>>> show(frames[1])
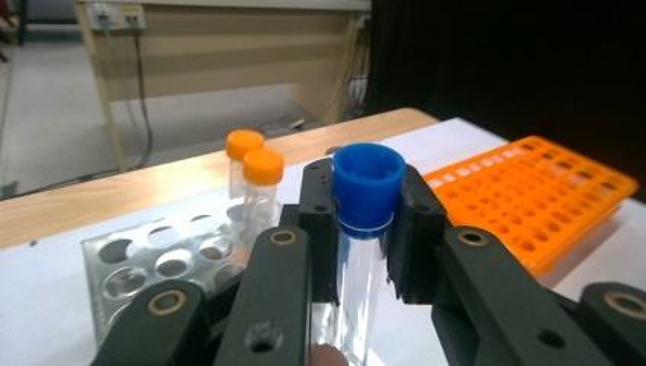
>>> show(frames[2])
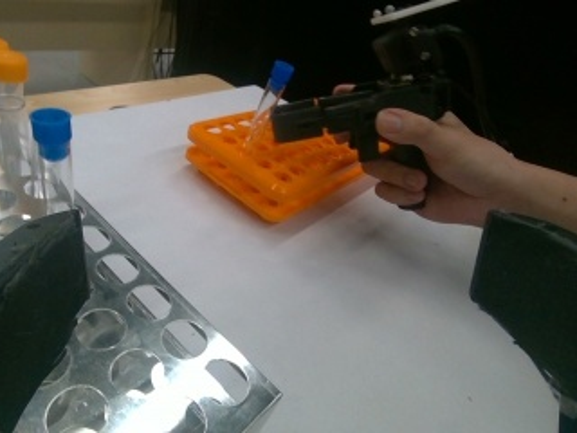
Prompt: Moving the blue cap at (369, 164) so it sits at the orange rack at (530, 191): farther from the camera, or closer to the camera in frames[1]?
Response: farther

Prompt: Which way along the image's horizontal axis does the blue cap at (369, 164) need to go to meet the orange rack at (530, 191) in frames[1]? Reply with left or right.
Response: right

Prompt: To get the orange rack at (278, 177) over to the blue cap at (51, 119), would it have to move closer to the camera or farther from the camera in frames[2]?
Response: closer

